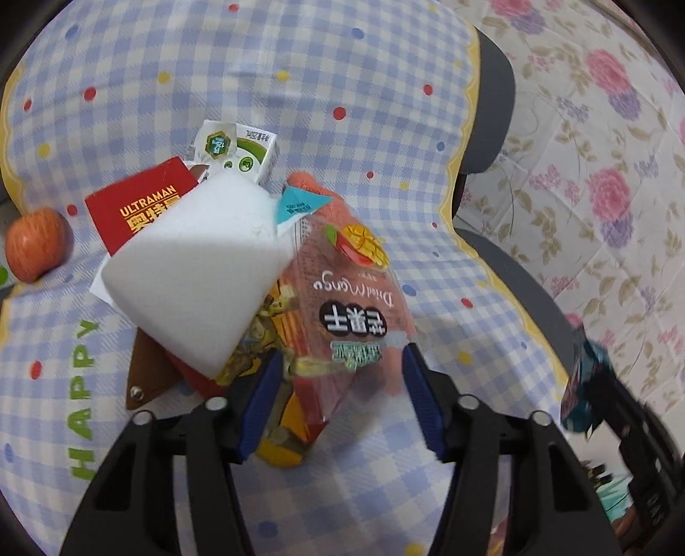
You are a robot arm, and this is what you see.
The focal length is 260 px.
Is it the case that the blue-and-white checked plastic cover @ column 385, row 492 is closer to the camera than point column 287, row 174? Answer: yep
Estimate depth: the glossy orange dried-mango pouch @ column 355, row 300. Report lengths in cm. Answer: 13.0 cm
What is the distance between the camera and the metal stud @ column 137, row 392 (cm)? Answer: 9.0 cm
